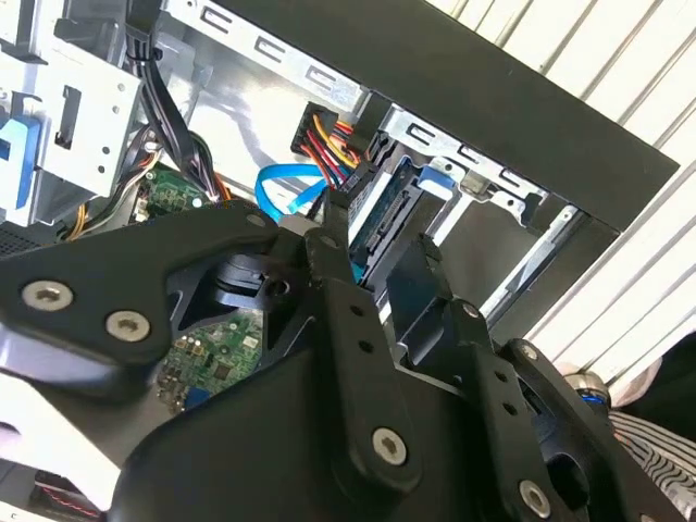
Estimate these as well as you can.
Does the camera see the surface at <693, 97> from a shorter distance than the surface at <56, 211>? nope
Does the camera see the surface at <563, 170> from a shorter distance than the surface at <204, 294>? nope
Does the camera see the surface at <232, 59> from a shorter distance than the surface at <638, 166>? nope
Find the distance between the surface at <259, 74> and the camera. 33.0 cm
distance the surface at <204, 294> and the surface at <259, 74> 27.1 cm
